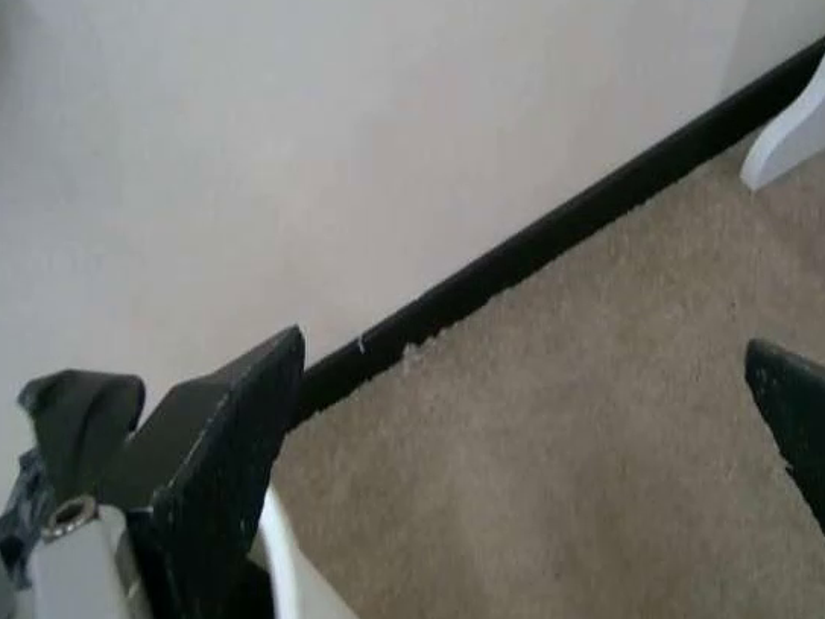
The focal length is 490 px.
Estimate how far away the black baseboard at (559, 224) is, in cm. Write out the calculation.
Real span ≈ 4.7 cm
Opposite edges: (551, 212), (573, 245)
Apparent span = √((573 - 551)² + (245 - 212)²) = 40 px
Distance = focal length × real span / apparent span = 490 × 4.7 / 40 = 57.6 cm
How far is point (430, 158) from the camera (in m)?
0.504
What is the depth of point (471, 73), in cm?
47.2
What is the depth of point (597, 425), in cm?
50.8
